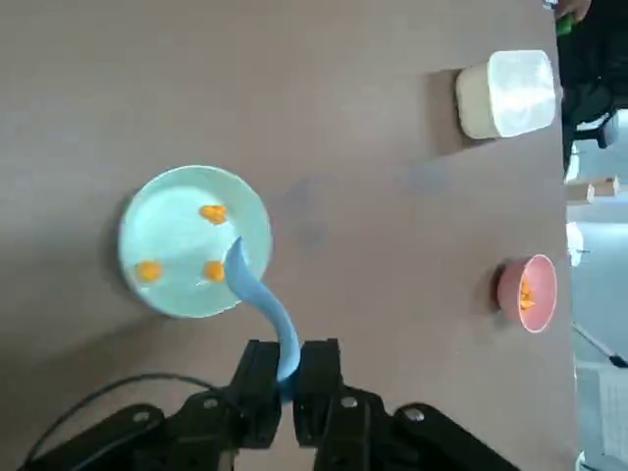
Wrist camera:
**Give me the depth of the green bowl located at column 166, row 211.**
12.6 in

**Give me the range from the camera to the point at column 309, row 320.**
16.6 in

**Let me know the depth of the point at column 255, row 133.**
14.6 in

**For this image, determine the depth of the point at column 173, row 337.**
13.0 in

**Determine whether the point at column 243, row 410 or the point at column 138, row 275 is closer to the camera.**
the point at column 243, row 410

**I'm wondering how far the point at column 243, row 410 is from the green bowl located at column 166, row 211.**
9.8 in

